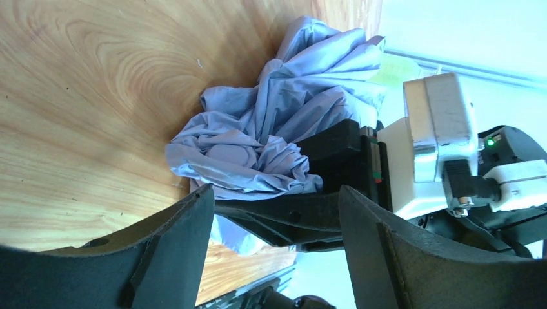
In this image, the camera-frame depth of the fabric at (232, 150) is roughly 16.4 cm.
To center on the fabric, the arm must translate left.
